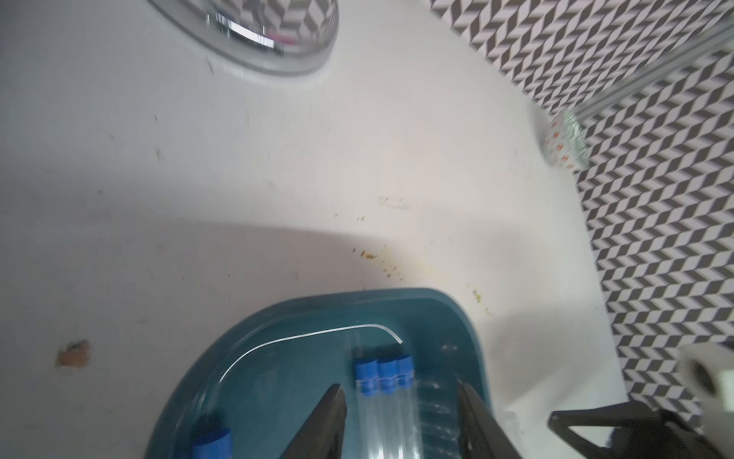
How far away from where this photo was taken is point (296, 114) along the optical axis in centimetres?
20.3

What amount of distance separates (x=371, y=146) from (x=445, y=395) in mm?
206

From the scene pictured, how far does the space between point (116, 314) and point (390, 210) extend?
189 millimetres

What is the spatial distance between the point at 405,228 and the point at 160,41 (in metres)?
0.209

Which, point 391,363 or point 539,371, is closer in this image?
point 391,363

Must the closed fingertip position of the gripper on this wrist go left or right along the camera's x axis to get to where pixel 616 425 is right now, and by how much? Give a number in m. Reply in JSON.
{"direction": "right", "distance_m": 0.181}

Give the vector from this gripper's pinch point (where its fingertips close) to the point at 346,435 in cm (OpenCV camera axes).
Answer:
(-2.5, 6.9, 7.4)

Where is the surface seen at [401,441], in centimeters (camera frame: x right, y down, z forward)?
(1.2, 13.5, 18.5)

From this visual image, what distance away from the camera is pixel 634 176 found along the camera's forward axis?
0.589 m

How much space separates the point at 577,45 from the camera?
473mm

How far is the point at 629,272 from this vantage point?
588mm

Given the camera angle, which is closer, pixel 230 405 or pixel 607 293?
pixel 230 405

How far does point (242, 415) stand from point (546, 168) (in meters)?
0.607

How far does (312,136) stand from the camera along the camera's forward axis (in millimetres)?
208

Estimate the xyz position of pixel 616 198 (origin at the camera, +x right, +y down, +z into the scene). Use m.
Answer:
(0.554, -0.098, 0.610)

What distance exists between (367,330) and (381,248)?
6.6cm

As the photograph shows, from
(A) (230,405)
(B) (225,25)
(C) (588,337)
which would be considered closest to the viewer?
(A) (230,405)

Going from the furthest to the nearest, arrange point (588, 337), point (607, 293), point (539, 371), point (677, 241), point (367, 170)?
point (607, 293) > point (677, 241) > point (588, 337) > point (539, 371) > point (367, 170)

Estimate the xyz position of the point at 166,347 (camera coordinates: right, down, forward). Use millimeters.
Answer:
(-108, 49, 127)

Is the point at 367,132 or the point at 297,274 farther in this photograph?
the point at 367,132

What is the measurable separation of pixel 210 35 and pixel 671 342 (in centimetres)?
86.9

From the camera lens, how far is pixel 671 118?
0.548 m

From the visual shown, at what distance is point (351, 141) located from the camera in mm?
232

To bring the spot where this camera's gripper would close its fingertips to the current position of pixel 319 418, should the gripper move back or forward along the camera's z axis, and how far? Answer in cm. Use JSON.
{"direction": "back", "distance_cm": 2.3}

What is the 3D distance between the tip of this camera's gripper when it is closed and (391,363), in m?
0.095

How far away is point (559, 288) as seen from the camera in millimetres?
437

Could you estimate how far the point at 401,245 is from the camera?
0.786 ft
